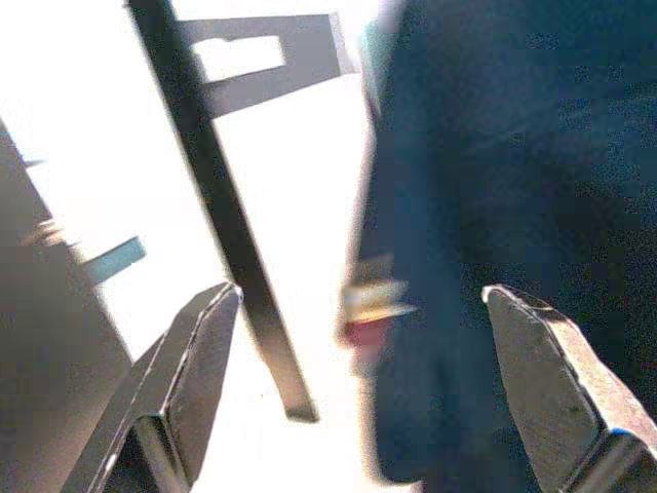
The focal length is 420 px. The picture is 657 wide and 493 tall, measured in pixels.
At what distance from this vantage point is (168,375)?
0.07m

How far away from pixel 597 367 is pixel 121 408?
8.6cm

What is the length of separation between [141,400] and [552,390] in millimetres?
75

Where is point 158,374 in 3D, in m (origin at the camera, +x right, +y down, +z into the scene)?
(-0.031, 0.023, 0.075)

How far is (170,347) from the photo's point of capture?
0.08 m

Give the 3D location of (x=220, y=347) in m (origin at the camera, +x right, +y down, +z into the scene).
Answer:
(-0.024, 0.022, 0.089)

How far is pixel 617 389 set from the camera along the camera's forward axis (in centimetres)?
7.2

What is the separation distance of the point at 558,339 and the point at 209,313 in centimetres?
7.3

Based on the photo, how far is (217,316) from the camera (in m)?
0.10

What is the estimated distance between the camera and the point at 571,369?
73 millimetres

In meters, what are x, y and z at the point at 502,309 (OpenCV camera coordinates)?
(0.045, 0.017, 0.108)

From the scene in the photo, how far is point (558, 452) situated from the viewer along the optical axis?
7.8cm

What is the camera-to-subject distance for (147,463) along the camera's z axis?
6.8 cm

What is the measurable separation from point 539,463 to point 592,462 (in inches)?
0.67

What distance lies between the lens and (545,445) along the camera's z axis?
0.273 feet

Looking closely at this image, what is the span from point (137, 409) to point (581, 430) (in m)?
0.07

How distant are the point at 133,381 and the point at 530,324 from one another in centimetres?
8.2

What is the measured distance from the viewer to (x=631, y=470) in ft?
0.22
